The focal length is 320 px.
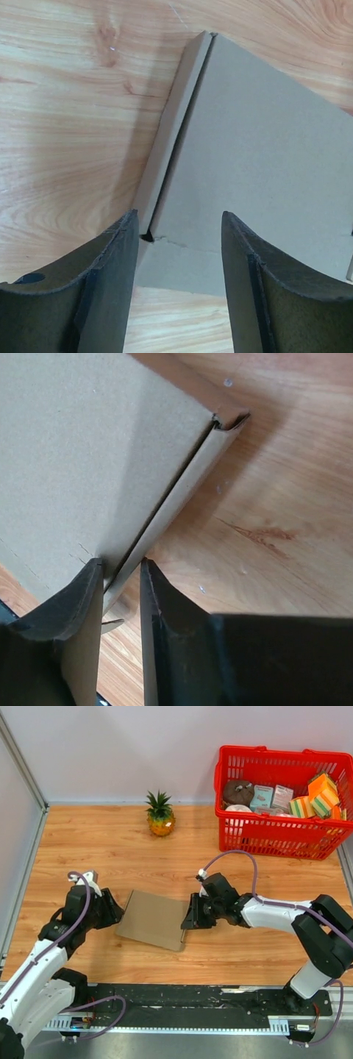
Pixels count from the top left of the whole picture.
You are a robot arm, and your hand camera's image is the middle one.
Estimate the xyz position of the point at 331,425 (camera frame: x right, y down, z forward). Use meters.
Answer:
(0.048, -0.033, 0.108)

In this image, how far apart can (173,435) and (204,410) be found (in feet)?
0.042

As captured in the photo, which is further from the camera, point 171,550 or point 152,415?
point 171,550

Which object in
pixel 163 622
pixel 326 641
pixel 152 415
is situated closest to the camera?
pixel 326 641

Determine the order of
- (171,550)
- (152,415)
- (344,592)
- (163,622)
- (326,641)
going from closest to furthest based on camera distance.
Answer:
(326,641) → (163,622) → (152,415) → (344,592) → (171,550)

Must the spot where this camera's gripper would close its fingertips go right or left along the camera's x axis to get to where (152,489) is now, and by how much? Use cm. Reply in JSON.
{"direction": "right", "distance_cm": 2.3}

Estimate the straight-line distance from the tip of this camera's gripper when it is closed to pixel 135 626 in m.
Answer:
0.068

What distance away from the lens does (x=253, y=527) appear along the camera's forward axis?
134 millimetres

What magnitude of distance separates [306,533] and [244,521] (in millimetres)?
23

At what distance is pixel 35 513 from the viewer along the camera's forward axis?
150mm

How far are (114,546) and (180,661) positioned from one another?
0.294ft

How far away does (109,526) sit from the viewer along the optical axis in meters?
0.130

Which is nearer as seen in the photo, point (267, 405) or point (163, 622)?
point (163, 622)

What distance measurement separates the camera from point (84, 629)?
75 millimetres

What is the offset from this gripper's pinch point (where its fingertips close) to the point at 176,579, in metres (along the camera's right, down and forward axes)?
(0.031, 0.009, 0.019)

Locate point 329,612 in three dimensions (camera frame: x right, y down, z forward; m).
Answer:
(0.058, 0.032, 0.133)

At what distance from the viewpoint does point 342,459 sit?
0.363 feet

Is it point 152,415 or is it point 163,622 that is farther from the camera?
point 152,415

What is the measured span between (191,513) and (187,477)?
3.9 cm

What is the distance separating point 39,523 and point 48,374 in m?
0.071

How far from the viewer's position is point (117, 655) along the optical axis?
221mm

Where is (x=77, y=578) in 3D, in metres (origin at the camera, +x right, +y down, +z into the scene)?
(-0.035, 0.018, 0.108)

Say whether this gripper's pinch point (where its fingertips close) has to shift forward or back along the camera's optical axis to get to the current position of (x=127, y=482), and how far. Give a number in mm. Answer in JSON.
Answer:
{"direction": "back", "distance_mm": 29}

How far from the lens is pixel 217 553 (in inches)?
5.80

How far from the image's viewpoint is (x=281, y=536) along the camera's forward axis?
0.426 ft

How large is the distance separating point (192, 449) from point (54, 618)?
0.212ft

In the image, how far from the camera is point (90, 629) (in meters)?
0.089
